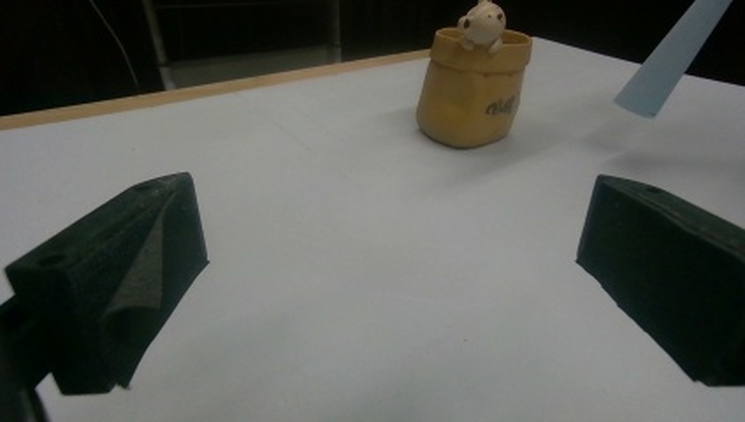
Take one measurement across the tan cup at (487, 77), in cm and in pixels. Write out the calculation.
Physical size ~ 7.3 cm
Edge pixels: (429, 63), (521, 86)
Size in pixels = sqrt((521 - 429)**2 + (86 - 63)**2) = 95 px
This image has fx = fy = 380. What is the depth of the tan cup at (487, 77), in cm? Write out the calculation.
Depth = focal length * physical size / size in pixels = 380 * 7.3 / 95 = 29.2 cm
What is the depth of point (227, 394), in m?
0.137
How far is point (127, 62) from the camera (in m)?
1.354
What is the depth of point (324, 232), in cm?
21.3
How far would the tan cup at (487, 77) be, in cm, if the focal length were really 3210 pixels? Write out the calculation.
Depth = focal length * physical size / size in pixels = 3210 * 7.3 / 95 = 246.7 cm
